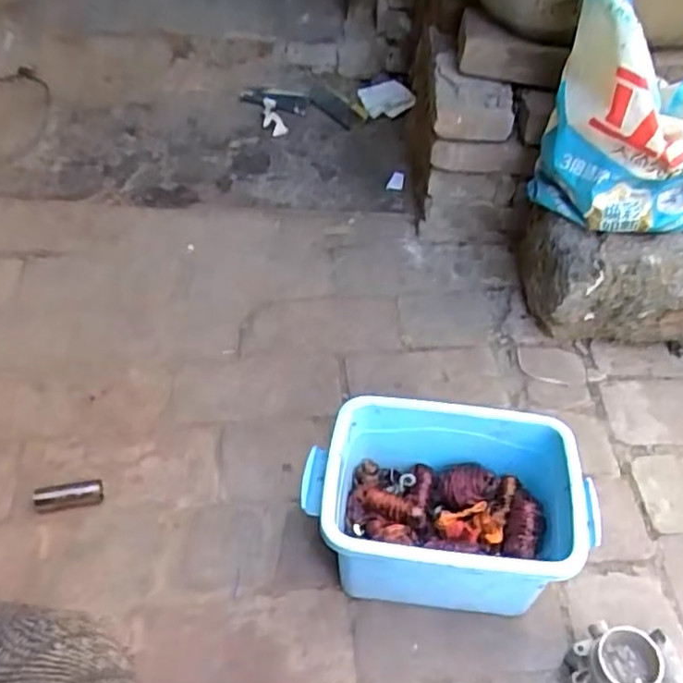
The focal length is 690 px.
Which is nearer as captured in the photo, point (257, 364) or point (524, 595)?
point (524, 595)

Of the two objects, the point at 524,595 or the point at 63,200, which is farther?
the point at 63,200

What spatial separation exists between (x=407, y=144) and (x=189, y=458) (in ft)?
2.323

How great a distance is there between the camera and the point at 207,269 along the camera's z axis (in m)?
1.132

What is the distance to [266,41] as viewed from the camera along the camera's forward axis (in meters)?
1.379

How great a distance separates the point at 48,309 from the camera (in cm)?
107.5

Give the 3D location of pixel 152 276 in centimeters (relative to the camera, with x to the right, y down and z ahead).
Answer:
(-30.0, -10.2, 112.3)

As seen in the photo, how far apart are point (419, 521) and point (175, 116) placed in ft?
3.280

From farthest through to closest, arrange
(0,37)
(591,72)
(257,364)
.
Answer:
(0,37)
(257,364)
(591,72)

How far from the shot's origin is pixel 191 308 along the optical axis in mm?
1082

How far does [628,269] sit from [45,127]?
3.586 feet

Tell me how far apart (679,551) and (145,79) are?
125.5cm

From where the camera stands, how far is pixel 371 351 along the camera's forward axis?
1.009 meters

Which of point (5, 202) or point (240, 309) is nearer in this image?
point (240, 309)

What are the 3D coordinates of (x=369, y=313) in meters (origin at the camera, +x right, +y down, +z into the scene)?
(0.043, -0.042, 1.048)

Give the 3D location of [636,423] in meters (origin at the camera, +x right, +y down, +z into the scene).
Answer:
(0.409, 0.114, 0.923)

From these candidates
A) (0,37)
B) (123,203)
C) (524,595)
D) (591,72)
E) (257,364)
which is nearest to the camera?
(524,595)

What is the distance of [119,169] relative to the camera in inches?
49.95

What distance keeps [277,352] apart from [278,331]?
4.0 cm

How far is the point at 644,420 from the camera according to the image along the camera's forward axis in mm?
927

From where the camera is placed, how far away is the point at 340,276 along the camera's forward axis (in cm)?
111.7

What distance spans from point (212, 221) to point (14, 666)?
1103mm

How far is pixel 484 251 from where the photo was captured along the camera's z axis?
3.710 ft
